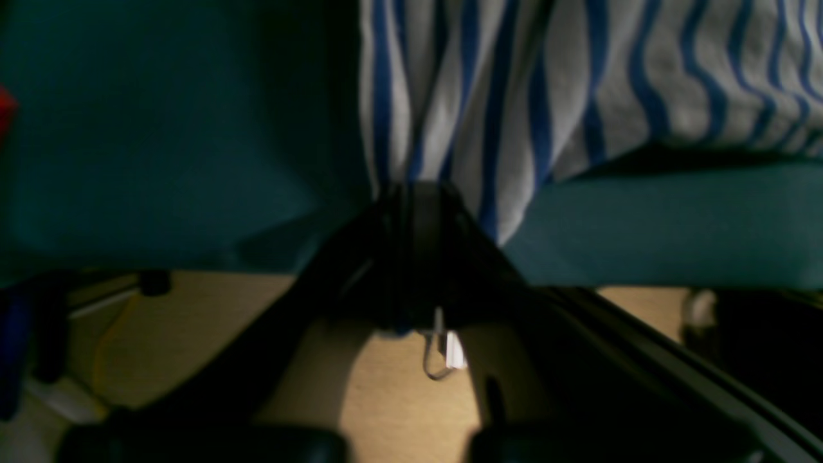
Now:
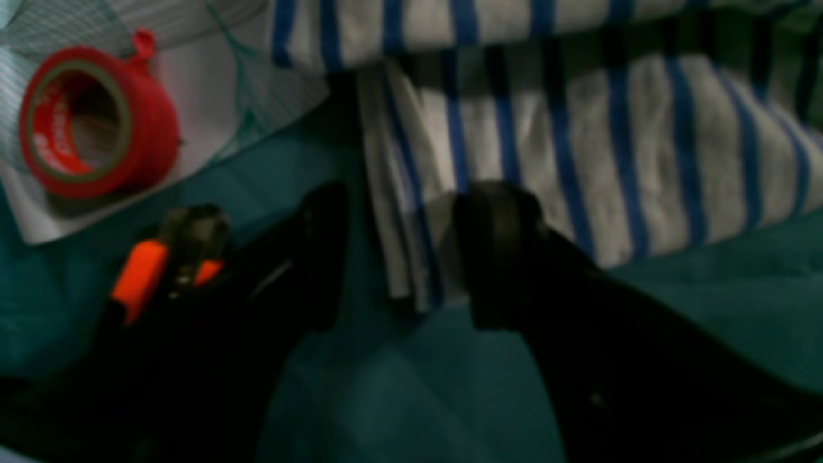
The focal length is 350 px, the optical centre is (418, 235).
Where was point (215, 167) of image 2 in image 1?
out of view
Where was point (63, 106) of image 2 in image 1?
out of view
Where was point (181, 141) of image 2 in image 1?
out of view
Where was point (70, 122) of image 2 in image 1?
out of view
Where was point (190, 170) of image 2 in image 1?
out of view
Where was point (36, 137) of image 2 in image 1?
out of view
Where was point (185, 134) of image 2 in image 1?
out of view
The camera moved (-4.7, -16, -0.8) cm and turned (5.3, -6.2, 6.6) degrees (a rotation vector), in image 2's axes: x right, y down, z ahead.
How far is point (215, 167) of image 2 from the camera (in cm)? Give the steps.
Match in image 1: out of view, so can't triangulate
Depth by eye ≈ 12.7 cm
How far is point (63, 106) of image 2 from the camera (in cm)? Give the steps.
Match in image 1: out of view, so can't triangulate
Depth by eye ≈ 11.8 cm
